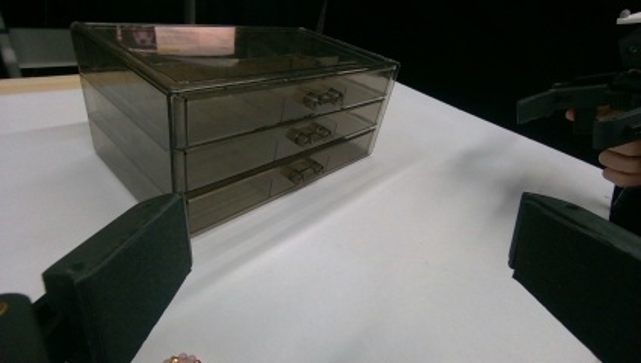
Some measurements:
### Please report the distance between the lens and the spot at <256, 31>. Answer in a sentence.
The spot at <256, 31> lies at roughly 329 millimetres from the camera.

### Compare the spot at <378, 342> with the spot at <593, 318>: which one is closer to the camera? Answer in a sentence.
Of the two, the spot at <378, 342> and the spot at <593, 318>, the one nearest the camera is the spot at <593, 318>.

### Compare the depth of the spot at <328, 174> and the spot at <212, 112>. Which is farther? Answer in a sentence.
Checking the spot at <328, 174> against the spot at <212, 112>, the farther from the camera turns out to be the spot at <328, 174>.

